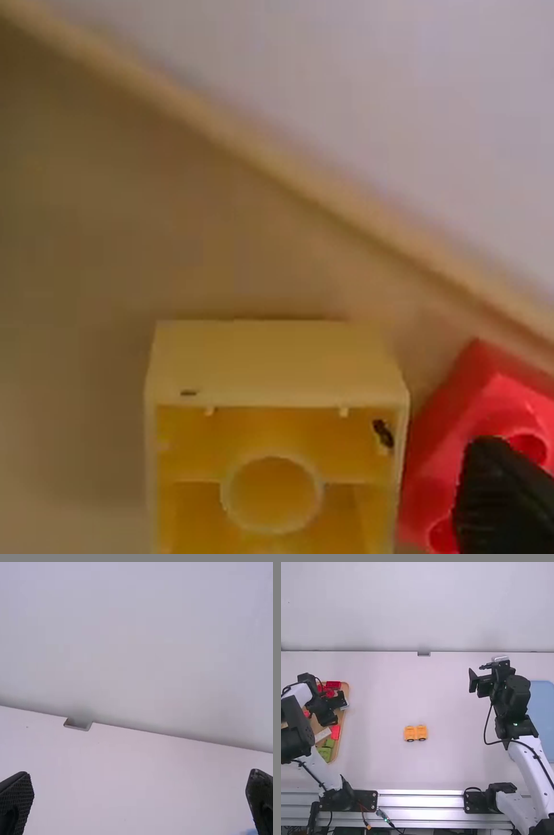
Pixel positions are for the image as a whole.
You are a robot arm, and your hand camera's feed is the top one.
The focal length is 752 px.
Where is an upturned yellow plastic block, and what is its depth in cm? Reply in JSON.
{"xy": [278, 363], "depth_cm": 9.9}
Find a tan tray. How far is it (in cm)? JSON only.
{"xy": [41, 323], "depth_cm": 11.5}
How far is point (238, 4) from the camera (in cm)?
10.1
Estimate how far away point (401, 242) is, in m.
0.11
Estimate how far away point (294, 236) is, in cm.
10.9
